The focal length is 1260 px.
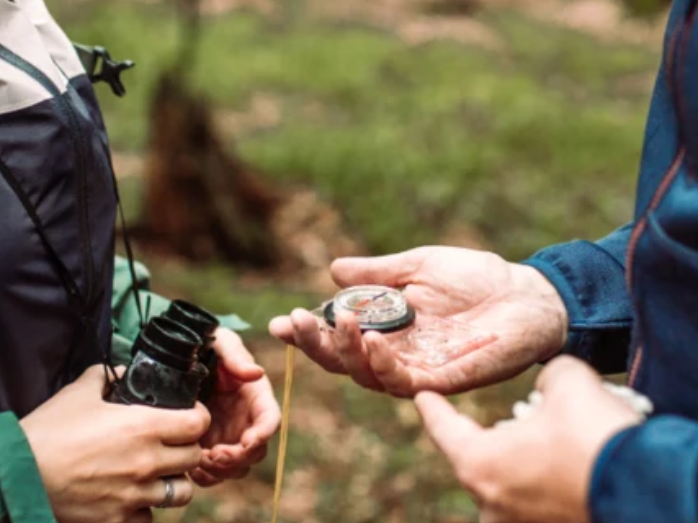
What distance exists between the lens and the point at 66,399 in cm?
199

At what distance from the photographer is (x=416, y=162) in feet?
28.2

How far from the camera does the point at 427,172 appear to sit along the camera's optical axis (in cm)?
850

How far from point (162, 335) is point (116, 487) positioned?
0.25m

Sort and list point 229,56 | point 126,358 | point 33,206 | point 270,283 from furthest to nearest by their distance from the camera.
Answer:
point 229,56 → point 270,283 → point 126,358 → point 33,206

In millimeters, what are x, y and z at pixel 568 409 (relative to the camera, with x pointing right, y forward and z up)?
(252, 1452, -169)

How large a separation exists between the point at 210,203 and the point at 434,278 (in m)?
5.22

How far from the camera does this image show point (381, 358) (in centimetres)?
199

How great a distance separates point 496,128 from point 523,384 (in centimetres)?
381

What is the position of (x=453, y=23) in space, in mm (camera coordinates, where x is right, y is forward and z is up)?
(1124, 13351, 2555)

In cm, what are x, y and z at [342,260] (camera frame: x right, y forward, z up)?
(-1, 235, 0)

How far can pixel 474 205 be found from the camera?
807 cm

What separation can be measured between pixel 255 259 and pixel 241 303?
2.47ft

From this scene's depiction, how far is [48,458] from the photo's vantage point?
1.89 m

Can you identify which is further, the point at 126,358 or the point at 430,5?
the point at 430,5

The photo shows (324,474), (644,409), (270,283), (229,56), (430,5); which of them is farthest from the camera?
(430,5)

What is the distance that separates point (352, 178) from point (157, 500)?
21.0ft

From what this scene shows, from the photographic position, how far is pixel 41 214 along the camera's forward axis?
6.37 ft

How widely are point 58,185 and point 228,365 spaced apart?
491mm

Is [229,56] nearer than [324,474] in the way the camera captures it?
No

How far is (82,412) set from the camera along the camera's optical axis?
77.6 inches

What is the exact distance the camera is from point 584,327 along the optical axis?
211cm

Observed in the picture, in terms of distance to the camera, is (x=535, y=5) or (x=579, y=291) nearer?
(x=579, y=291)
